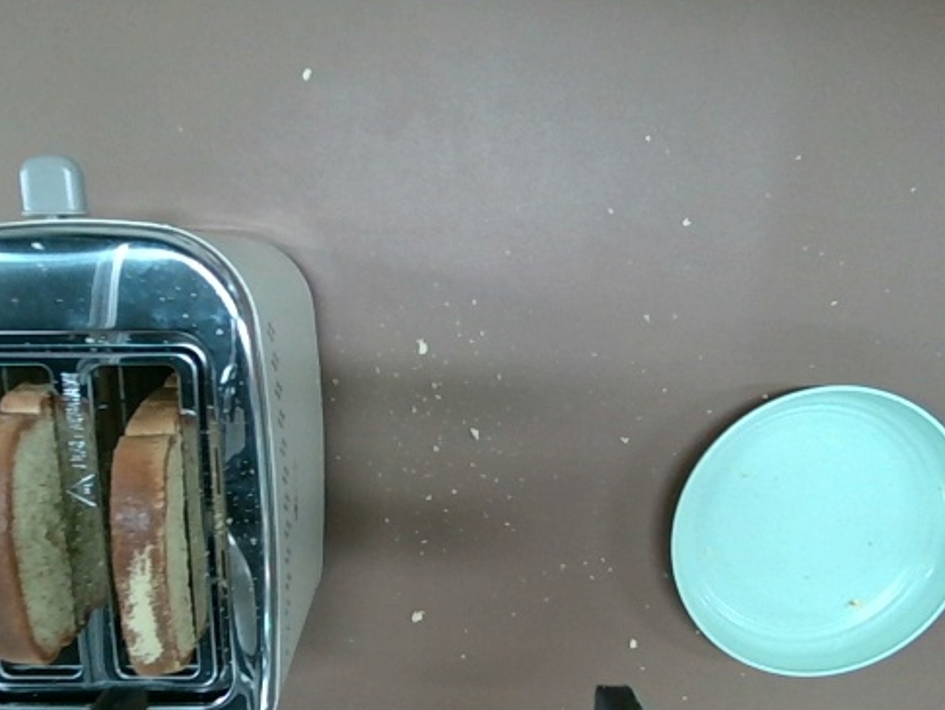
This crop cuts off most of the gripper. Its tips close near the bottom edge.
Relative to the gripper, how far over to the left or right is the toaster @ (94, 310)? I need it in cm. Lining my fingers up with the toaster @ (94, 310) takes a sideways move of 11.9 centimetres left.
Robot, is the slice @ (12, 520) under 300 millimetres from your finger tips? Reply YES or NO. YES
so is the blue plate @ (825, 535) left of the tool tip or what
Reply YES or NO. NO
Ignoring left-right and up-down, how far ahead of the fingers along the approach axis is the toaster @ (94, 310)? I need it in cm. Projected onto the approach axis, the distance from the fingertips to the toaster @ (94, 310) comes to 13.8 centimetres.
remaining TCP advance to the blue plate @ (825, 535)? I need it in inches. Measured along the approach axis, the fingertips are short of the blue plate @ (825, 535) by 13.3 inches.
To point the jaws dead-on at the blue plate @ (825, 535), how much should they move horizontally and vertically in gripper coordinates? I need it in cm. Aligning the claw with the blue plate @ (825, 535) in the end effector's frame takes 28.1 centimetres right and 4.7 centimetres down.
